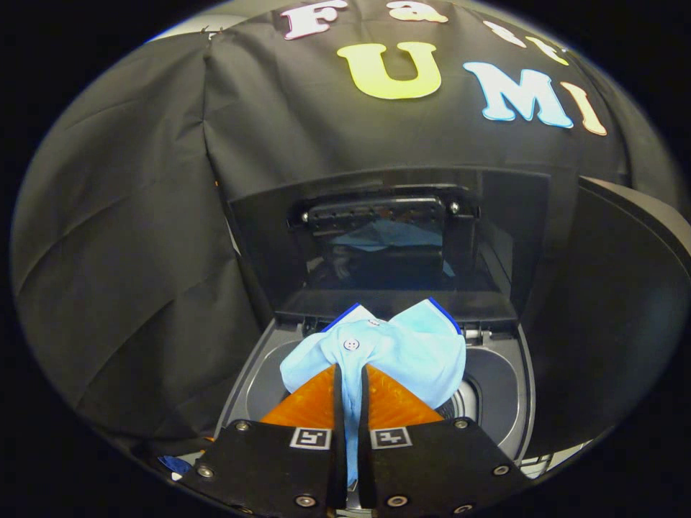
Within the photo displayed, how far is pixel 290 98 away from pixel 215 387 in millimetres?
1113

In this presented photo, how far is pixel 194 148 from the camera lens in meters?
0.53

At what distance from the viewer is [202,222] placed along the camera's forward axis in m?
0.61

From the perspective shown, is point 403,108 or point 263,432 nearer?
point 263,432

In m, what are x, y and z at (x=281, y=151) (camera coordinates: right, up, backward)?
(-0.201, 0.381, -0.638)

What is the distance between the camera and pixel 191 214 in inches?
22.48

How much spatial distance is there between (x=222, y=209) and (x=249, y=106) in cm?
40.0

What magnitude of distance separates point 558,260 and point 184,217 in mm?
1269

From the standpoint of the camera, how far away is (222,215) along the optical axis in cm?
66.5

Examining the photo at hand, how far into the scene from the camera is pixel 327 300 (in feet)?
1.10

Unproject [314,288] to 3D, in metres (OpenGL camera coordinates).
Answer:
(-0.046, -0.049, -0.338)

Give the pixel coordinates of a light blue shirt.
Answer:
[407,349]

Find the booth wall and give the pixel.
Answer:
[127, 252]

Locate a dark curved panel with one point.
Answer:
[623, 302]

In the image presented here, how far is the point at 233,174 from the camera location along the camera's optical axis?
63.7cm

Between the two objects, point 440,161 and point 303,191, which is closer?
point 303,191

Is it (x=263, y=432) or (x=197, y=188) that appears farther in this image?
(x=197, y=188)

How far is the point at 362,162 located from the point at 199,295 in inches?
26.50

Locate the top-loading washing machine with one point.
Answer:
(501, 388)

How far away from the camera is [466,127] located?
549mm

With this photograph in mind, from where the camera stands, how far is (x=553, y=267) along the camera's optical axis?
636mm
